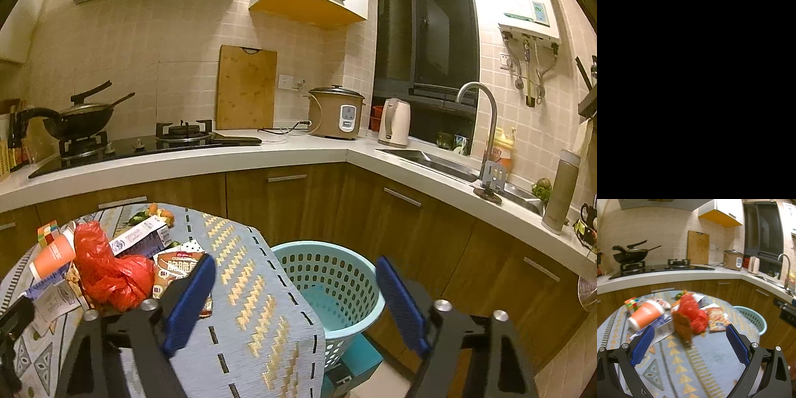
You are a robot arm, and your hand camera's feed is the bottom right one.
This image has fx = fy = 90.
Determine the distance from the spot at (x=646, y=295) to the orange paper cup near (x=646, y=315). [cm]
24.7cm

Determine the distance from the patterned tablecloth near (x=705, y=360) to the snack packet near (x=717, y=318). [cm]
15.0cm

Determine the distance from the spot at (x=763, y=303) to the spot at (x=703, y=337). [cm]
73.0cm

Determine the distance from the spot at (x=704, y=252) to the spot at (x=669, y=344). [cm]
119.8cm

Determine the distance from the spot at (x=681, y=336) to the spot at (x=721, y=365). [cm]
13.5cm

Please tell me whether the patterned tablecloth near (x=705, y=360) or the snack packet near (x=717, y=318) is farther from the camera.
the snack packet

